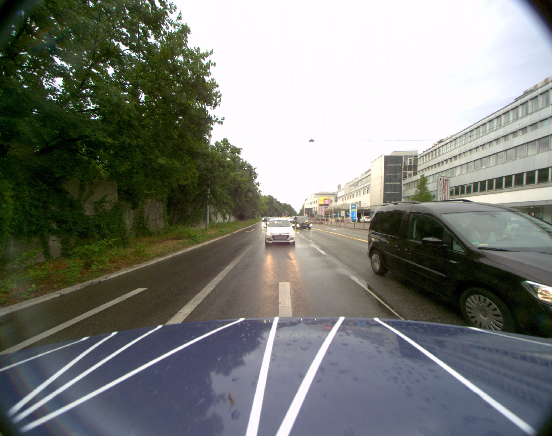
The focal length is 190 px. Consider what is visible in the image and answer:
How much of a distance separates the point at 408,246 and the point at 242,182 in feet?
87.1

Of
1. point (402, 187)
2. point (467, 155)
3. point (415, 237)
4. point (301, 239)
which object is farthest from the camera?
point (402, 187)

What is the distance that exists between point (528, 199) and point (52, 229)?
4119cm

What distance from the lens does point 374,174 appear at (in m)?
59.2

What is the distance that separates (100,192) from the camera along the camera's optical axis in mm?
8495

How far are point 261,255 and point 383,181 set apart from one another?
183 feet

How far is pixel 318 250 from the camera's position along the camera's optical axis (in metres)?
9.25

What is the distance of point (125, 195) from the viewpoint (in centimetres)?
1174

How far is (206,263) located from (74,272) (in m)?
3.67

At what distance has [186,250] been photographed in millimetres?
9993

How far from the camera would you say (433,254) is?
2.84 m

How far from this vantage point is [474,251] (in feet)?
11.1

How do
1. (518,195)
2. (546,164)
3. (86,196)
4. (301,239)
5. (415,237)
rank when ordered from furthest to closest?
1. (518,195)
2. (546,164)
3. (301,239)
4. (86,196)
5. (415,237)

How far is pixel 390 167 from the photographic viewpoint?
53.5 metres

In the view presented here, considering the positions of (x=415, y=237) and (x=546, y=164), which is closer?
(x=415, y=237)

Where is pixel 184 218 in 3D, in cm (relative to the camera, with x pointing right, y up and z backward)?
(-862, 16, -1815)

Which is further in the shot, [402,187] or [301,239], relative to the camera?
[402,187]

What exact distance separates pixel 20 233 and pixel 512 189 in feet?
140

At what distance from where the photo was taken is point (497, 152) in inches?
1061

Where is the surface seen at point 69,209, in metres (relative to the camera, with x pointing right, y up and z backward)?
(-8.21, 0.41, -7.66)

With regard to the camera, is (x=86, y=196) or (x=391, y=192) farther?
(x=391, y=192)

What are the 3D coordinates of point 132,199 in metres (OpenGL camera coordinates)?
(-7.83, 1.12, -10.53)

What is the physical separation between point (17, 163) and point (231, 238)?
11.0m
